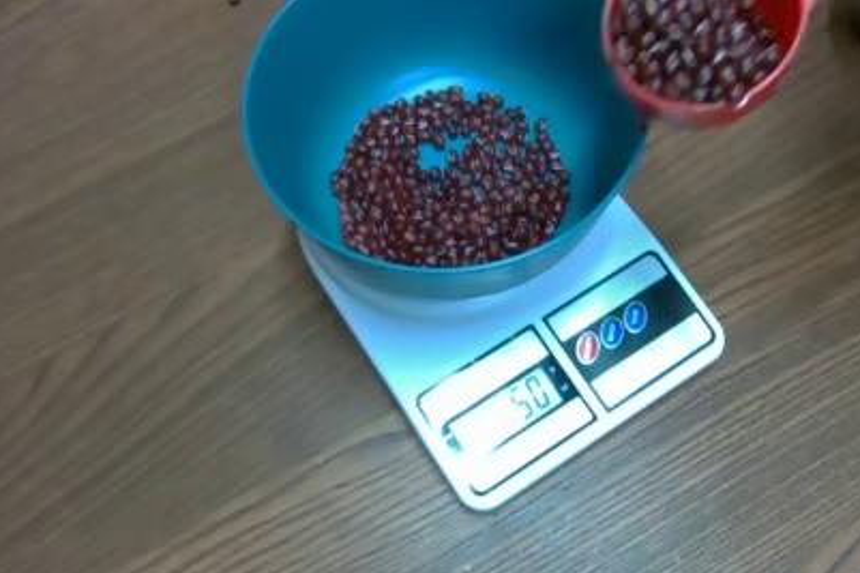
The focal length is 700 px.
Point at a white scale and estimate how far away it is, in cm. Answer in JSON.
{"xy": [522, 370], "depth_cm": 33.1}
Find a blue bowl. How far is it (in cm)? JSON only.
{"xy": [354, 52], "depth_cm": 32.7}
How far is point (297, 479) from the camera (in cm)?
33.6
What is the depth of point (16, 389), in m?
0.35
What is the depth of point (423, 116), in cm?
34.7
